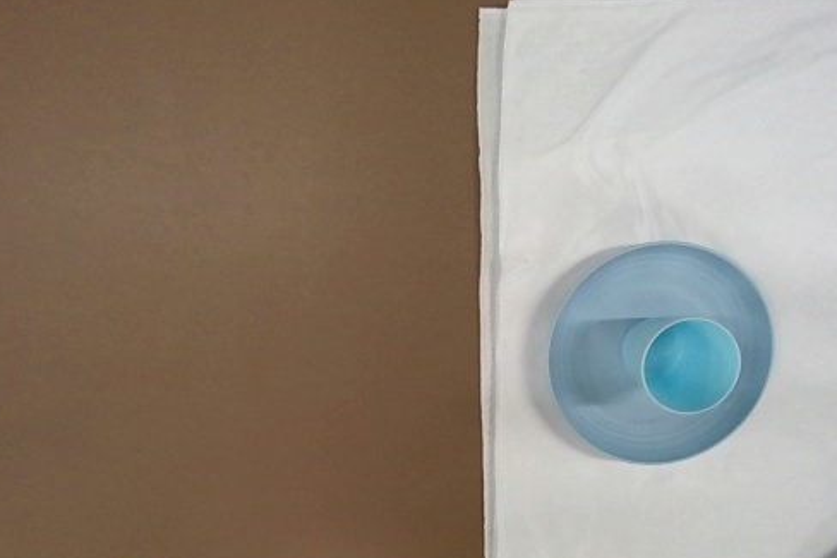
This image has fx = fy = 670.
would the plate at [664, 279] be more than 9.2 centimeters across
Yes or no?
yes
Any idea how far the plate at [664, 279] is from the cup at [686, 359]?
around 7.6 centimeters
